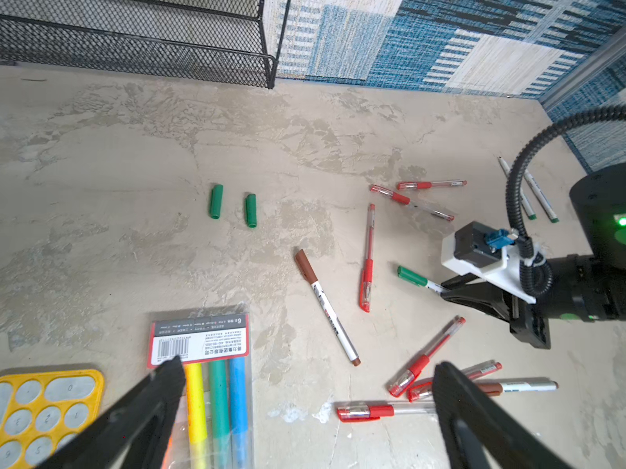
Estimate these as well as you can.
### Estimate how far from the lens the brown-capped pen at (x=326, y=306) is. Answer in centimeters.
The camera is 31.7 cm from the brown-capped pen at (x=326, y=306).

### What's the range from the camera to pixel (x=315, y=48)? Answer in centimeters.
Close to 44.2 cm.

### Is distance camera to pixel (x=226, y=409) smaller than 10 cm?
no

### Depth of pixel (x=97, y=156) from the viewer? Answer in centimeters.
31.4 cm from the camera.

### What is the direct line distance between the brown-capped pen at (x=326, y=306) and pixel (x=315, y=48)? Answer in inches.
About 15.7 in apart.

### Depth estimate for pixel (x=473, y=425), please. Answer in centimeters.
I'd say 7.6 cm.

